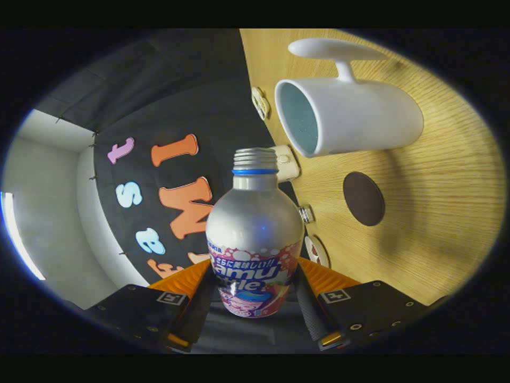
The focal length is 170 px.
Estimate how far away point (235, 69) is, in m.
0.693
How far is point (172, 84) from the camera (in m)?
0.682
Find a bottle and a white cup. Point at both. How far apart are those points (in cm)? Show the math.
Bottle: pixel (254, 224), depth ≈ 9.4 cm
White cup: pixel (343, 113), depth ≈ 8.0 cm
Difference across the image ≈ 9.1 cm
Depth difference = 9.4 − 8.0 = 1.4 cm
Straight-line distance = √(difference across the image² + depth difference²) = √(9.1² + 1.4²) = 9.2 cm
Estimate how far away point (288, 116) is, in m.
0.133
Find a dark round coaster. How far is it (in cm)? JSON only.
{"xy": [363, 196], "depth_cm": 21.1}
